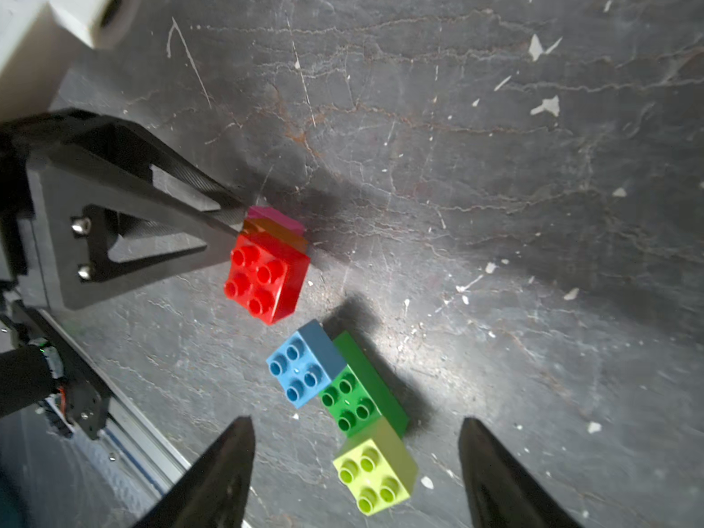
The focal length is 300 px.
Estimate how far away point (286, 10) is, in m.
0.18
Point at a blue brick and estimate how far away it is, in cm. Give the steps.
Position in the image: (306, 364)
Opposite edges: (279, 383), (333, 342)
Apparent size = √((333 - 279)² + (383 - 342)²) = 68 px
True size ≈ 3.7 cm
Depth = focal length × true size / apparent size = 300 × 3.7 / 68 = 16.3 cm
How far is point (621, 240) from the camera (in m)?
0.13
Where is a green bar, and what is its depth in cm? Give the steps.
Position in the image: (357, 399)
Opposite edges: (331, 414), (381, 378)
Apparent size = √((381 - 331)² + (414 - 378)²) = 62 px
True size ≈ 3.6 cm
Depth = focal length × true size / apparent size = 300 × 3.6 / 62 = 17.4 cm
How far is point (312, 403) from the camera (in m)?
0.22
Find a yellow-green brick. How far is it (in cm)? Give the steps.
Position in the image: (375, 465)
Opposite edges: (347, 487), (406, 449)
Apparent size = √((406 - 347)² + (487 - 449)²) = 70 px
True size ≈ 3.6 cm
Depth = focal length × true size / apparent size = 300 × 3.6 / 70 = 15.4 cm
